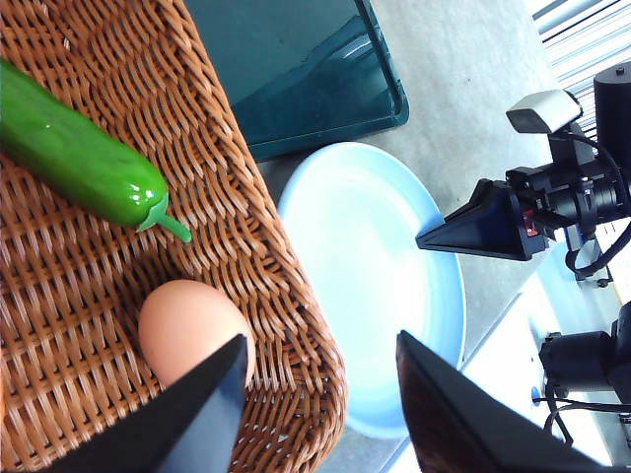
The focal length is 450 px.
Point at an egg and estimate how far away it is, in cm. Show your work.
Pixel: (187, 320)
Edge pixels: (139, 334), (249, 330)
Apparent size = √((249 − 139)² + (334 − 330)²) = 110 px
Physical size ≈ 4.7 cm
Distance = focal length × physical size / apparent size = 450 × 4.7 / 110 = 19.2 cm
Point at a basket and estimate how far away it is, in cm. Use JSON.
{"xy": [128, 63], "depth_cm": 21.6}
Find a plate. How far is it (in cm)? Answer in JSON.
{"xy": [353, 207], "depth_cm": 35.4}
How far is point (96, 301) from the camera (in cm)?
20.5
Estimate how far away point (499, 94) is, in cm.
63.5
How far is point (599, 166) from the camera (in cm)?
32.9
